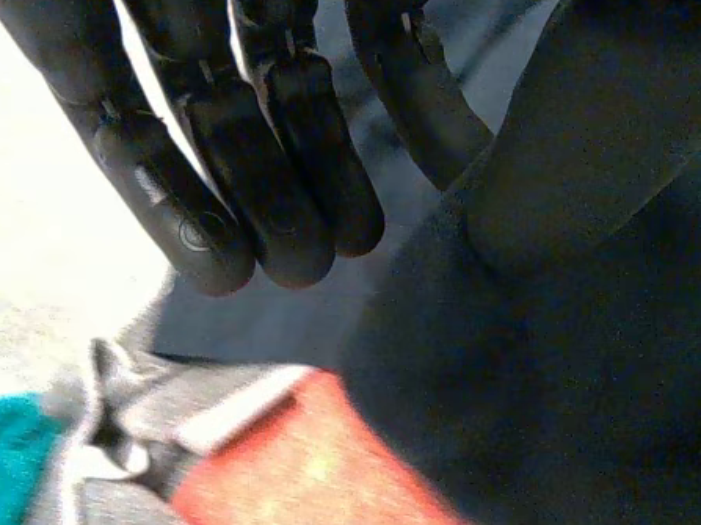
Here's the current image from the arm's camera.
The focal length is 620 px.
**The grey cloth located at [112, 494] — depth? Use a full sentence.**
The range from the camera to the grey cloth located at [112, 494] is 26.9cm.

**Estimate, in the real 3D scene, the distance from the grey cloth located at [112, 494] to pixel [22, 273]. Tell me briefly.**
Straight-line distance, the grey cloth located at [112, 494] to pixel [22, 273]: 35.3cm.

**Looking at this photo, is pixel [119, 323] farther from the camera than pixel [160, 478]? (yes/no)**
Yes.

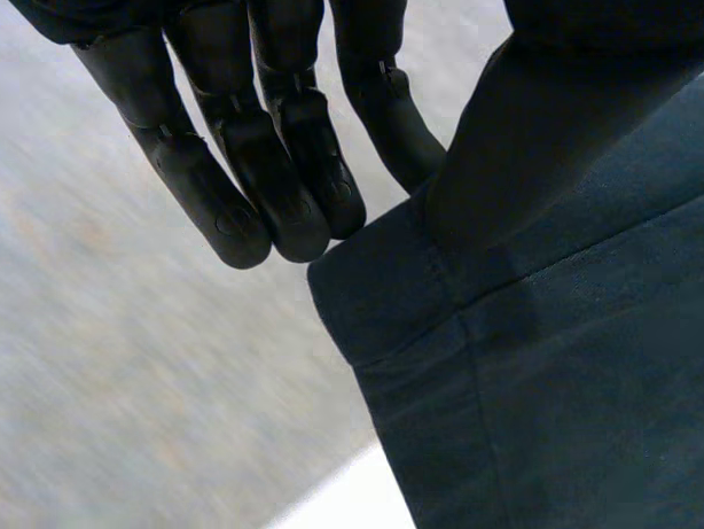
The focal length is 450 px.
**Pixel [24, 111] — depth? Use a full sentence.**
The range from the camera to pixel [24, 111] is 51.9cm.

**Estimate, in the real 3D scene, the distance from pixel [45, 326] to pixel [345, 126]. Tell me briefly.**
Straight-line distance, pixel [45, 326] to pixel [345, 126]: 43.7cm.

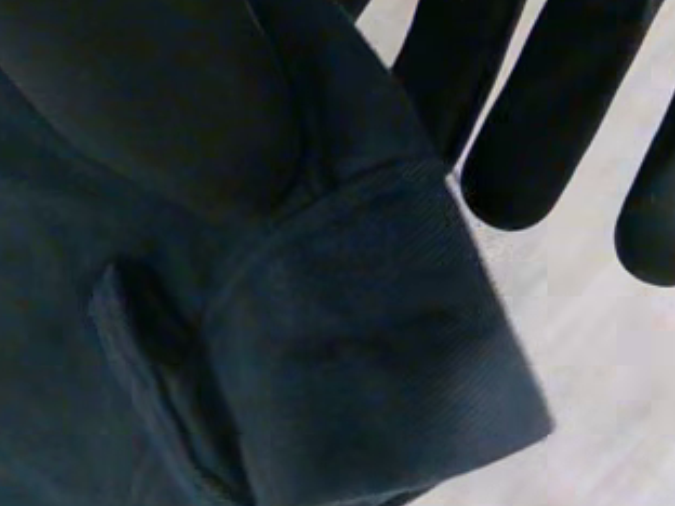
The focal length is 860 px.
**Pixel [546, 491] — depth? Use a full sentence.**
The range from the camera to pixel [546, 491] is 53.7cm.

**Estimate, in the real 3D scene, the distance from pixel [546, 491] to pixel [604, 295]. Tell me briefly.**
Straight-line distance, pixel [546, 491] to pixel [604, 295]: 13.2cm.

